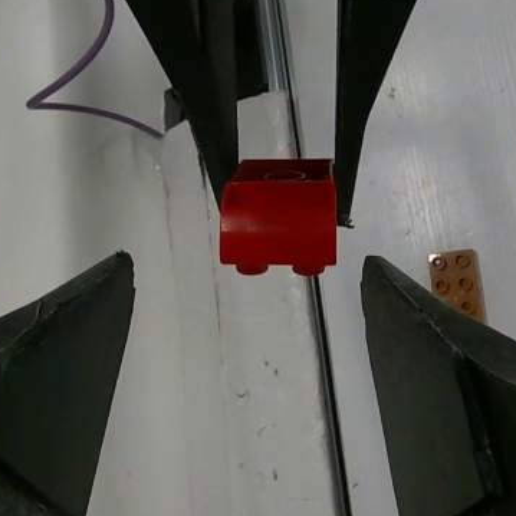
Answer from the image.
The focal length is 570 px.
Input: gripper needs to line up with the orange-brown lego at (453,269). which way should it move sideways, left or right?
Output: right
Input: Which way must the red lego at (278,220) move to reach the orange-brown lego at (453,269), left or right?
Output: right
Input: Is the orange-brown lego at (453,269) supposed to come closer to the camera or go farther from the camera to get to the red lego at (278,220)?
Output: closer
